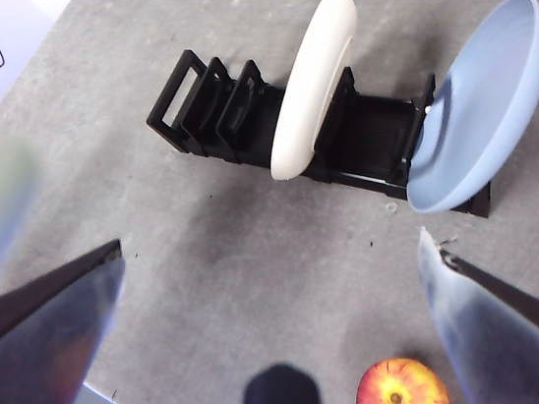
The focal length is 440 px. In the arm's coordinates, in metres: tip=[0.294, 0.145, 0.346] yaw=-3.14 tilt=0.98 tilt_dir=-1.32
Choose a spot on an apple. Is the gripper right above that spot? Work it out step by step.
Apple: pixel (402, 383)
Where the gripper would land: (391, 375)
Gap right in the image ≈ 0.008 m
Gap up in the image ≈ -0.006 m
Image right, in the arm's axes = (cos(yaw), sin(yaw)) = (cos(-3.14), sin(-3.14)) = (-1.000, -0.002)
Image up, in the arm's axes = (-sin(yaw), cos(yaw)) = (0.002, -1.000)
Move = gap right × image right + gap up × image up = 0.008 × (-1.000, -0.002) + (-0.006) × (0.002, -1.000) = (-0.008, 0.006) m
Target = tip + move = (0.294, 0.145) + (-0.008, 0.006) = (0.286, 0.151) m
Distance to move = √((-0.008)² + 0.006²) = 0.010 m
Lined up (within 0.02 m)? 0.010 < 0.02, so yes
